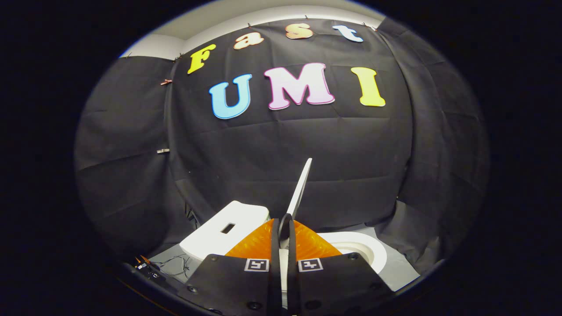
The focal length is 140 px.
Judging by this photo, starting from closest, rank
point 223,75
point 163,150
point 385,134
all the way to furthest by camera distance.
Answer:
point 385,134 < point 223,75 < point 163,150

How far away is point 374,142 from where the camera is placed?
68.0cm

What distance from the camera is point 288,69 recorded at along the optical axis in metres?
0.683

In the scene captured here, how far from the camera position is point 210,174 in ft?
3.095

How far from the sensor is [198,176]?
0.969 metres

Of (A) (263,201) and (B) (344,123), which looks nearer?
(B) (344,123)

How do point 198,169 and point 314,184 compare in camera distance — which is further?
point 198,169

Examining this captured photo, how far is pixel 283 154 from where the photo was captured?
2.584 ft

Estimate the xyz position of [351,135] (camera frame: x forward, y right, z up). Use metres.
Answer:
(0.690, 0.344, 0.172)

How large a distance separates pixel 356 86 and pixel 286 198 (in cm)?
87.3

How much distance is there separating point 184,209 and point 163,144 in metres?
0.711

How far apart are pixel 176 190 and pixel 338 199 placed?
1321 mm

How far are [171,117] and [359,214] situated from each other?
5.713 feet

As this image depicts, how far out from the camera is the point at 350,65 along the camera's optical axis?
605 millimetres

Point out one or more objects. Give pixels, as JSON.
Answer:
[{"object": "white toilet lid", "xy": [301, 188]}, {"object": "grey floor", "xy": [397, 274]}, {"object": "white toilet tank", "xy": [215, 235]}]

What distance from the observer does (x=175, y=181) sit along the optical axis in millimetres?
995

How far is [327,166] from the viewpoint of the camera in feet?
2.483

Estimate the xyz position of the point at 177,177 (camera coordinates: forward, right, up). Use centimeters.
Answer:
(99.1, -94.1, -13.2)
